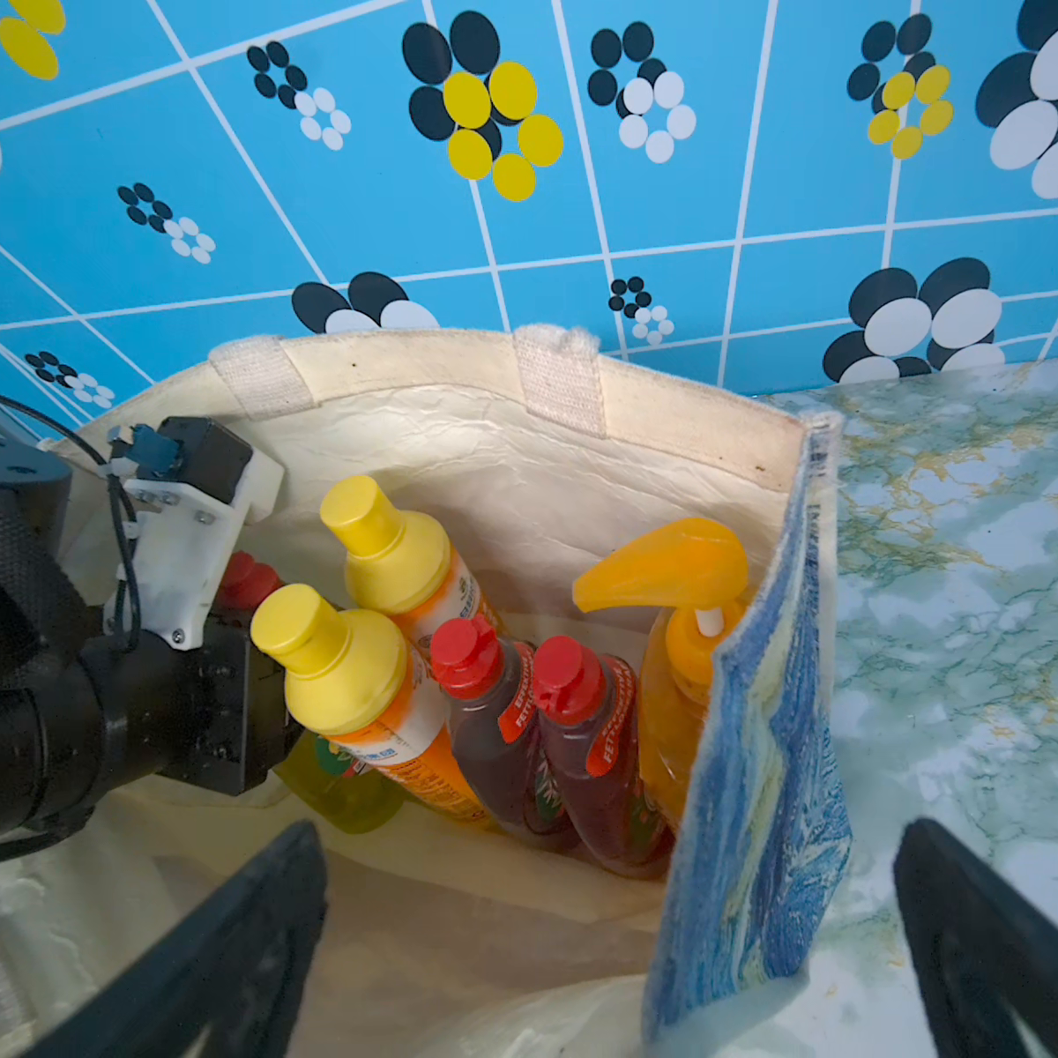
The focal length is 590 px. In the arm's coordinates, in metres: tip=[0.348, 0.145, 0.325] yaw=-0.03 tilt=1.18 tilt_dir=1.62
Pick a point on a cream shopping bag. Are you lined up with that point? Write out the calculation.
Cream shopping bag: pixel (540, 429)
Spot straight below the gripper: (704, 1006)
Error right in the image ~ -0.034 m
Error up in the image ~ 0.157 m
Image right, in the arm's axes = (cos(yaw), sin(yaw)) = (cos(-0.03), sin(-0.03)) = (1.000, -0.030)
Image up, in the arm's axes = (-sin(yaw), cos(yaw)) = (0.030, 1.000)
Move = error right * image right + error up * image up = -0.034 * (1.000, -0.030) + 0.157 * (0.030, 1.000) = (-0.029, 0.158) m
New position = tip + move = (0.348, 0.145) + (-0.029, 0.158) = (0.319, 0.303) m
Distance to move = sqrt((-0.029)**2 + 0.158**2) = 0.161 m
Lined up (within 0.02 m)? 0.161 >= 0.02, so no
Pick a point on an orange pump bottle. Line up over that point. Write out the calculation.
Orange pump bottle: pixel (678, 630)
Spot straight below the gripper: (704, 1006)
Error right in the image ~ 0.013 m, ignoring height (the point only appears left of the landing spot because of the viewpoint)
Error up in the image ~ 0.088 m
Image right, in the arm's axes = (cos(yaw), sin(yaw)) = (cos(-0.03), sin(-0.03)) = (1.000, -0.030)
Image up, in the arm's axes = (-sin(yaw), cos(yaw)) = (0.030, 1.000)
Move = error right * image right + error up * image up = 0.013 * (1.000, -0.030) + 0.088 * (0.030, 1.000) = (0.016, 0.088) m
New position = tip + move = (0.348, 0.145) + (0.016, 0.088) = (0.364, 0.233) m
Distance to move = sqrt(0.016**2 + 0.088**2) = 0.089 m
Lined up before the move (within 0.02 m)? 0.089 >= 0.02, so no
